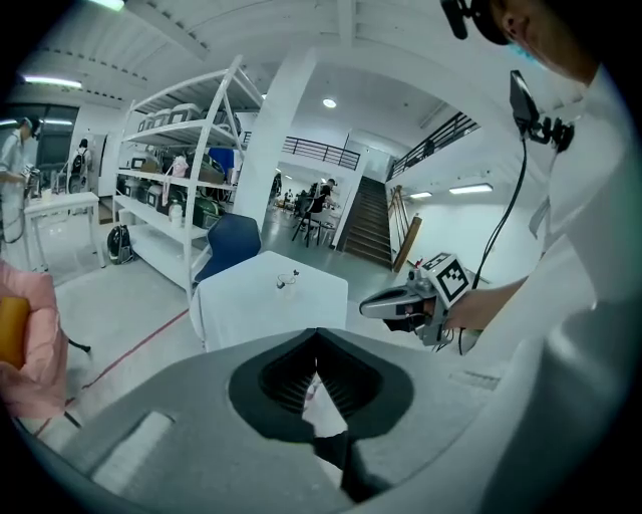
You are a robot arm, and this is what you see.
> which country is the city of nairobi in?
nairobi is in kenya.
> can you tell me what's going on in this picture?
it's a wide fisheye view of a bright white indoor space with a gripper up close, a person holding another gripper device on the right, a cloth-covered table, storage shelves and a staircase in the back.
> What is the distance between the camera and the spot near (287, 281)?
2.1 feet.
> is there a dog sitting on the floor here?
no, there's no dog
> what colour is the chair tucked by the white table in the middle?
dark blue
